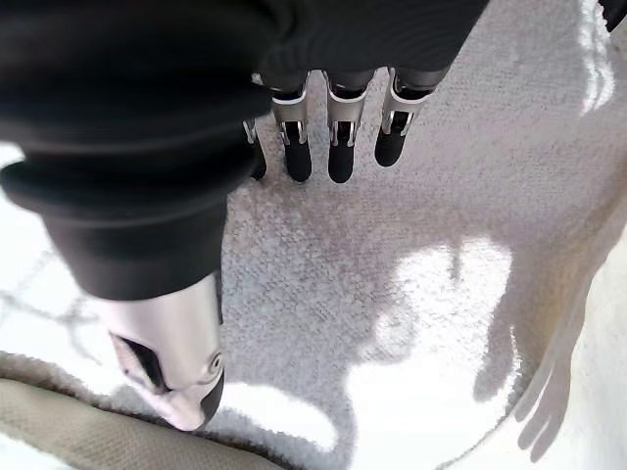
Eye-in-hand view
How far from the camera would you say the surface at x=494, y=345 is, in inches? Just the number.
7.7

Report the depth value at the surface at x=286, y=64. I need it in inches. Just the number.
2.6

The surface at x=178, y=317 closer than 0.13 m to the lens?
Yes.

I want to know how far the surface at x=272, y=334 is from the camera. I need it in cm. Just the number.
18.2

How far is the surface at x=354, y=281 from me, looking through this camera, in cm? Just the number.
18.9

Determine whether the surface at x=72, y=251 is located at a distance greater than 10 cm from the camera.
No.

